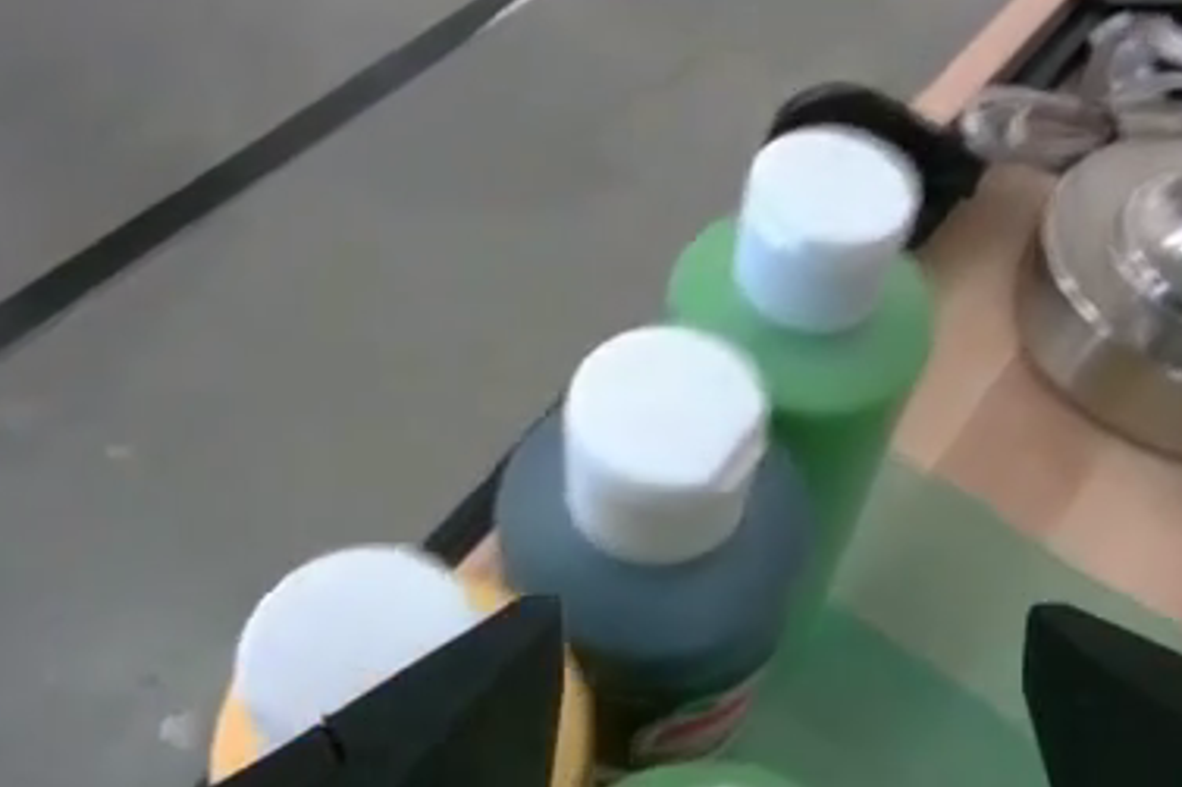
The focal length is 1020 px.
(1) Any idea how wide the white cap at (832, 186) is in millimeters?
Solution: 25
